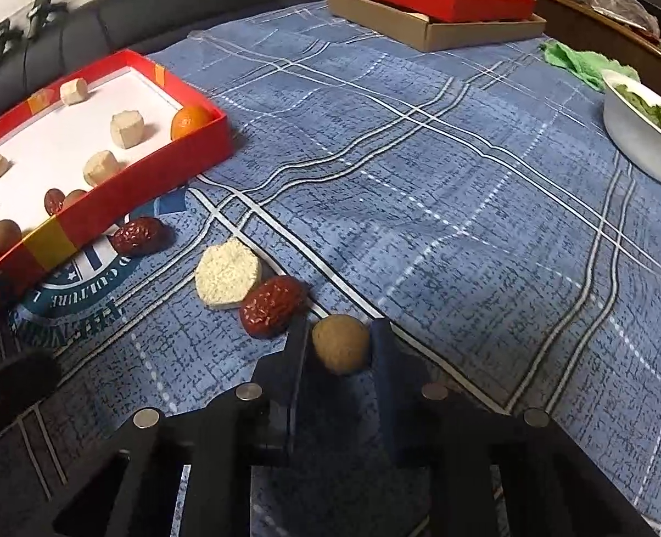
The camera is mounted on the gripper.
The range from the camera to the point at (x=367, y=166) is nineteen centimetres.
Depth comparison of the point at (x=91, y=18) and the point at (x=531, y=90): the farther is the point at (x=91, y=18).
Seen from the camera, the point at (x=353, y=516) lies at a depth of nine centimetres.
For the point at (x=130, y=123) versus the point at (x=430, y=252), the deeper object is the point at (x=130, y=123).
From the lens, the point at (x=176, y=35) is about eighty-four centimetres away.
